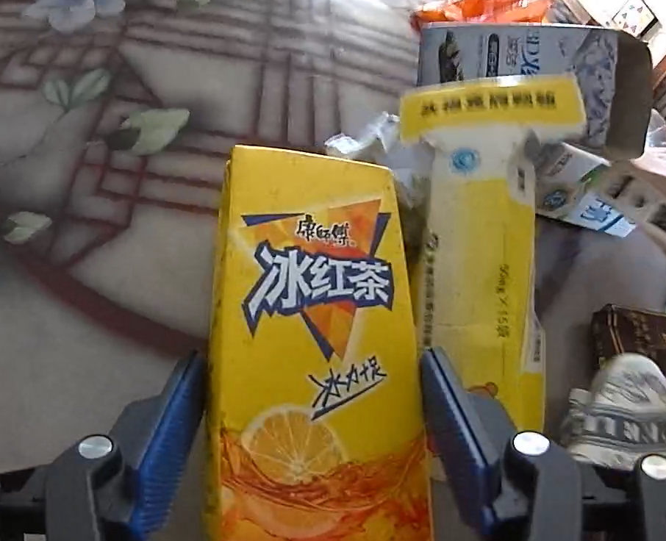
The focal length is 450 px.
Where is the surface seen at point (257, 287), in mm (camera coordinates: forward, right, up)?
(115, -19, -4)

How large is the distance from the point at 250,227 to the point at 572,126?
99mm

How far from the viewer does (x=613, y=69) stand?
0.14m

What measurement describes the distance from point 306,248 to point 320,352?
0.03 m

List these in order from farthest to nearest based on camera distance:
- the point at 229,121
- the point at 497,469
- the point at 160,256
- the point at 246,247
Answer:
1. the point at 229,121
2. the point at 160,256
3. the point at 246,247
4. the point at 497,469

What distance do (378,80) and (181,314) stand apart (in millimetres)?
191

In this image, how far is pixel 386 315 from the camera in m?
0.12

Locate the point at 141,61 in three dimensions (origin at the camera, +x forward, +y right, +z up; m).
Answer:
(0.208, -0.102, 0.111)

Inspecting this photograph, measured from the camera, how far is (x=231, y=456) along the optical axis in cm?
9.6

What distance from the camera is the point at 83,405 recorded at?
0.423 feet

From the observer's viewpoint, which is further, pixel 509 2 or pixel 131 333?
pixel 509 2

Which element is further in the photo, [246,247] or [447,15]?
[447,15]

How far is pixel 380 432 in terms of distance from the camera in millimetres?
109

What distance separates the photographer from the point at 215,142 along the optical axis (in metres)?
0.20

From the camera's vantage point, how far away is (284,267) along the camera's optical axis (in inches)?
4.72

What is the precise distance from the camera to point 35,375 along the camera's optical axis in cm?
12.6

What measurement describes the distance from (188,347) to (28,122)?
13.3 centimetres

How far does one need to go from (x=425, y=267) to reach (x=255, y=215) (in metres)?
0.05

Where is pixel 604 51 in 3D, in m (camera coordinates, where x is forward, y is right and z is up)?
(0.137, 0.106, 0.082)

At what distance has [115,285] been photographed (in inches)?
5.98

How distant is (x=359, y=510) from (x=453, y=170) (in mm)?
99

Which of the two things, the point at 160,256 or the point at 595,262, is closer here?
the point at 160,256

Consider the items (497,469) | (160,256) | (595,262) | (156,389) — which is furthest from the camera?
(595,262)
